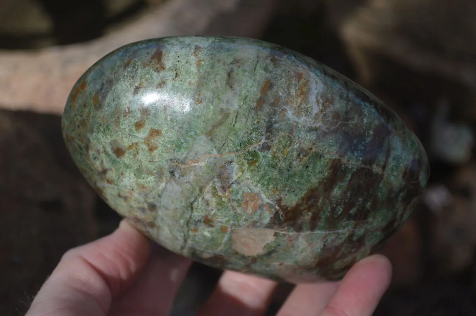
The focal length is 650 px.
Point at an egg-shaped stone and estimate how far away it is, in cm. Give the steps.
Pixel: (244, 156)
Opposite edges: (67, 104), (413, 204)
Apparent span = √((413 - 67)² + (204 - 104)²) = 360 px
True span ≈ 14.2 cm
Distance = focal length · true span / apparent span = 650 · 14.2 / 360 = 25.6 cm
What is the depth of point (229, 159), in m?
0.248
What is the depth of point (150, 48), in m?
0.258
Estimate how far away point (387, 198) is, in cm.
26.5
